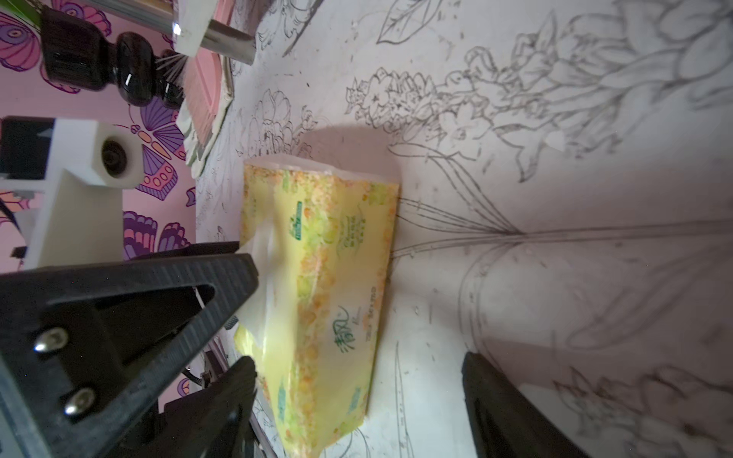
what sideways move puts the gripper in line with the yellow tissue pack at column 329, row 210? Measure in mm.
12 millimeters left

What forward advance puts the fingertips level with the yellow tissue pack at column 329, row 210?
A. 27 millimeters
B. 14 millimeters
A

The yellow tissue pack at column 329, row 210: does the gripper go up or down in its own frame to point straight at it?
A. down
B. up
B

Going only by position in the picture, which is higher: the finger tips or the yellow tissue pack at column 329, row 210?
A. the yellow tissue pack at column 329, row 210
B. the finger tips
A

